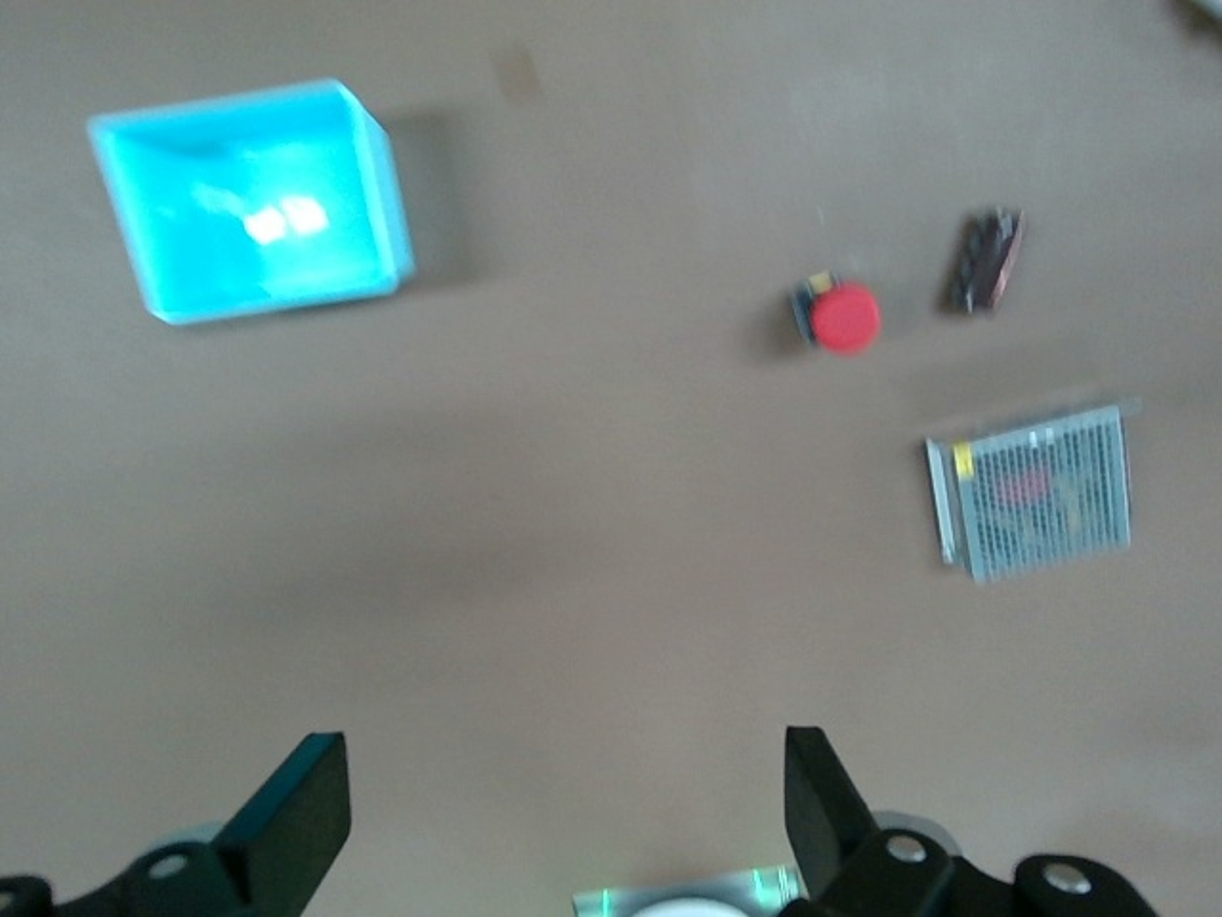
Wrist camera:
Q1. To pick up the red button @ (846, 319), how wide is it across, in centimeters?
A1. 3.9

